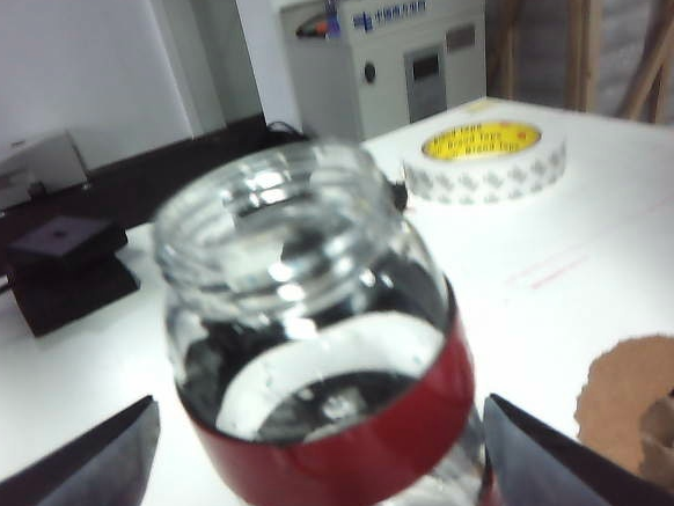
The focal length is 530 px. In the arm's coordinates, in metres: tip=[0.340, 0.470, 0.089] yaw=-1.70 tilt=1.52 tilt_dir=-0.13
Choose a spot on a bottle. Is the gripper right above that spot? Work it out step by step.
Bottle: at (320, 357)
Going straight down, the gripper lands at: (260, 474)
Offset right in the image ≈ 0.014 m
Offset up in the image ≈ 0.004 m
Image right, in the arm's axes = (cos(yaw), sin(yaw)) = (cos(-1.70), sin(-1.70)) = (-0.129, -0.992)
Image up, in the arm's axes = (-sin(yaw), cos(yaw)) = (0.992, -0.129)
Move = offset right × image right + offset up × image up = 0.014 × (-0.129, -0.992) + 0.004 × (0.992, -0.129) = (0.002, -0.014) m
Goal = tip + move = (0.340, 0.470) + (0.002, -0.014) = (0.342, 0.456) m
Distance to move = √(0.002² + (-0.014)²) = 0.014 m
Lined up (within 0.02 m)? 0.014 < 0.02, so yes
